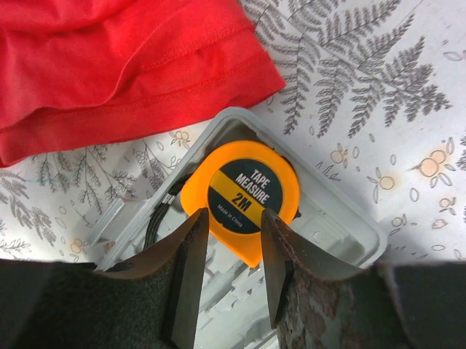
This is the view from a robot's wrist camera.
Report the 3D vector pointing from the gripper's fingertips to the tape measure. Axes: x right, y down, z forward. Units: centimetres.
(0.5, -1.7, 0.4)
